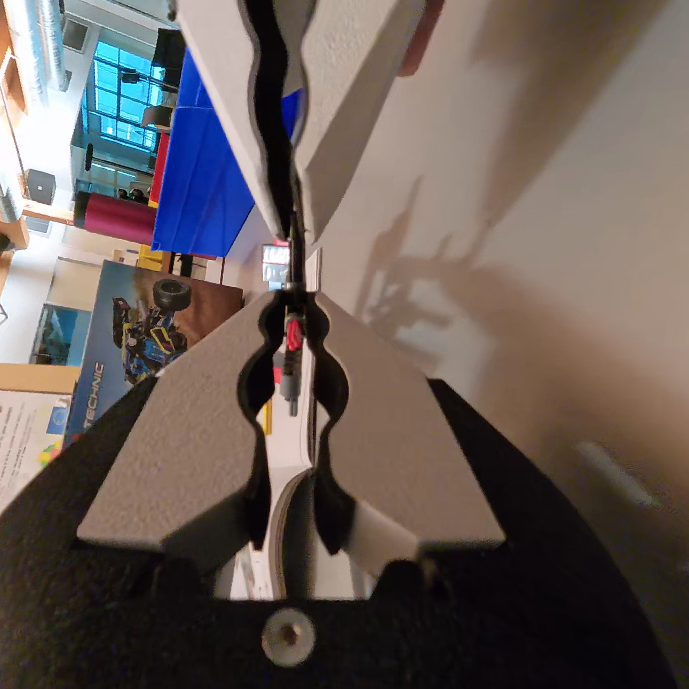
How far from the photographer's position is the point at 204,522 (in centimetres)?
6.5

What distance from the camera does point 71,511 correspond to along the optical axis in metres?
0.063

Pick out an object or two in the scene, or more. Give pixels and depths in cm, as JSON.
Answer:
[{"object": "grey table", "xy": [611, 163], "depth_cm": 11.6}]

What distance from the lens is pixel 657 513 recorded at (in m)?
0.095

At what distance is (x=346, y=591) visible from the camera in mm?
187

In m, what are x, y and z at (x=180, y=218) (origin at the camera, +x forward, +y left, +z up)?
(0.497, 0.204, 0.153)

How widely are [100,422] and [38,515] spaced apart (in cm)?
2.1

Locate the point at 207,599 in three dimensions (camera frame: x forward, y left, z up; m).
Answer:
(0.055, 0.019, -0.034)

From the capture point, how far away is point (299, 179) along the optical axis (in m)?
0.115

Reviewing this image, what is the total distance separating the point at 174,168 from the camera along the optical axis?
410mm

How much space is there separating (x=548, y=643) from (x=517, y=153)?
13.3 cm

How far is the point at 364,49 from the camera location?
0.098 m

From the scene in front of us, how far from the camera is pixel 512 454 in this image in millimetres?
83
